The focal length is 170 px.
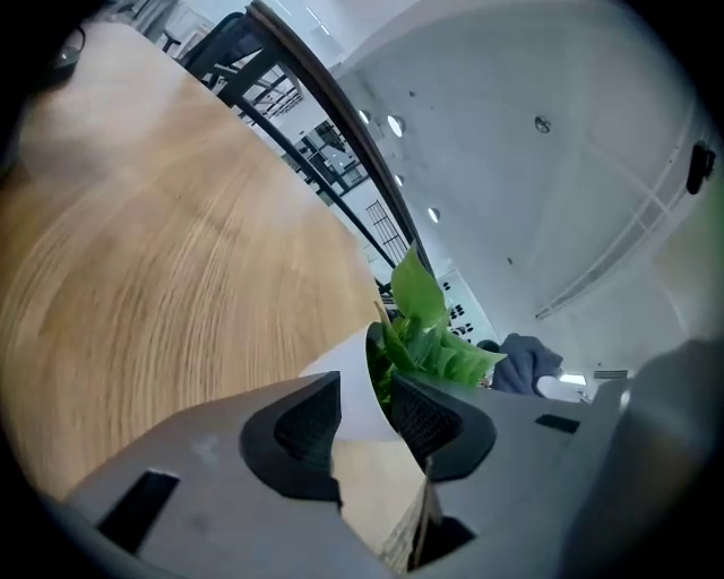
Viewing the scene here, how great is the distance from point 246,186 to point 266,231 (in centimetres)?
9.5

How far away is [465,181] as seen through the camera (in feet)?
12.21

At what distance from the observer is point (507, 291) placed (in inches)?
167.04

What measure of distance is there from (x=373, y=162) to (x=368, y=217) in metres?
7.44

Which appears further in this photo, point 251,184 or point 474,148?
point 474,148

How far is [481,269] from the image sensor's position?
15.417 feet

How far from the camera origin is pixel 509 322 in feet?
13.25

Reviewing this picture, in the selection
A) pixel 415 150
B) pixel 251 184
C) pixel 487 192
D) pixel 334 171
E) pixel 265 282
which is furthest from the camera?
pixel 334 171

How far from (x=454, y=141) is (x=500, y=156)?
1358 millimetres

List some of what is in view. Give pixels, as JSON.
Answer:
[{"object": "white pot", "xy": [351, 390]}]

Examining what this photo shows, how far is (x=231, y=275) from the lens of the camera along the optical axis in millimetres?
144

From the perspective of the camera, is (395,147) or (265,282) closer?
(265,282)

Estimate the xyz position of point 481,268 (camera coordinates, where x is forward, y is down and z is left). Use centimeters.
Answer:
(469.8, -63.9, -363.2)

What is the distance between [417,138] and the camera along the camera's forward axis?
4112mm

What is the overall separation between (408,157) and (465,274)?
4.81 meters

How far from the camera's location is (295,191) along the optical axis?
38.7 cm

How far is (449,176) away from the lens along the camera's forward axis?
423.0 cm

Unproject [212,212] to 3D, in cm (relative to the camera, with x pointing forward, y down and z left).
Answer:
(14.7, -8.8, 17.3)
